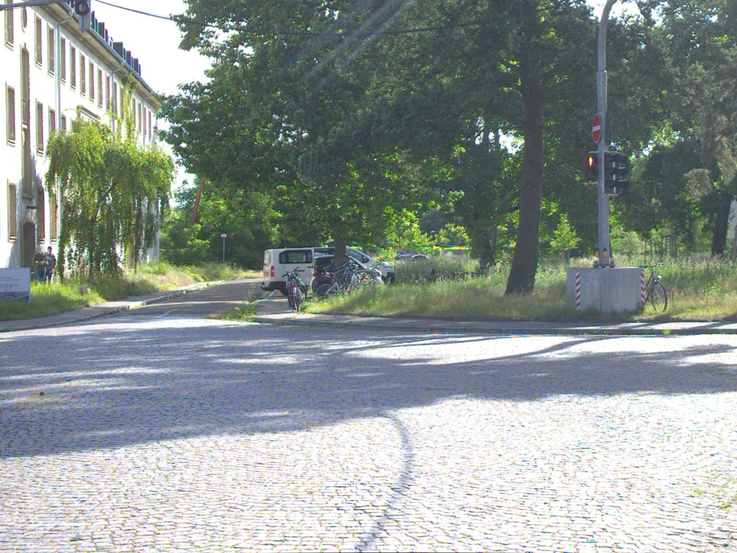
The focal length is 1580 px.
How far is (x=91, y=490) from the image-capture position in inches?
404

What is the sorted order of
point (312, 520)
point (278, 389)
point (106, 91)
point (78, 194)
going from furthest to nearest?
1. point (106, 91)
2. point (78, 194)
3. point (278, 389)
4. point (312, 520)

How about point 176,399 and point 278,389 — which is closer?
point 176,399

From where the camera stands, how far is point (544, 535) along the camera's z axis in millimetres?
8528

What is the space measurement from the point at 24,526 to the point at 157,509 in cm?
81

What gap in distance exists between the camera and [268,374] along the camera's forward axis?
1981cm

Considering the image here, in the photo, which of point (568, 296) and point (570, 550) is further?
point (568, 296)

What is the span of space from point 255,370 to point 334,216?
31.8 meters

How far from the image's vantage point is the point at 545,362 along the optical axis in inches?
845

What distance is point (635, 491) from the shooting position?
1003 centimetres

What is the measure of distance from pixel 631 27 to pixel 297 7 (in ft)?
60.9

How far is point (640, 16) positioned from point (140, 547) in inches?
1150

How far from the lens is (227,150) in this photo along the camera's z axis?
52.7m

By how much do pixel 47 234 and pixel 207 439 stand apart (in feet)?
165

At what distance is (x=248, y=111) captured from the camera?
174ft

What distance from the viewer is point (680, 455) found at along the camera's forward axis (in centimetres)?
1191

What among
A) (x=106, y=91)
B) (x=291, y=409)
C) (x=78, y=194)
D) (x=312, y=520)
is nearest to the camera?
(x=312, y=520)

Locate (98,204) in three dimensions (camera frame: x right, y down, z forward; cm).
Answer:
(-1069, -283, 6254)

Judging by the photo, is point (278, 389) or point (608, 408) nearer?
point (608, 408)

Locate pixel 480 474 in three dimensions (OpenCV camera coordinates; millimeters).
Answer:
(773, 1351, 10858)

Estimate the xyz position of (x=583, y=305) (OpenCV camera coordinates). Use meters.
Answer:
(4.47, 0.59, 32.73)

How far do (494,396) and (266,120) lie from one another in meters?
35.0

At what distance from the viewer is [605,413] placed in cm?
1485
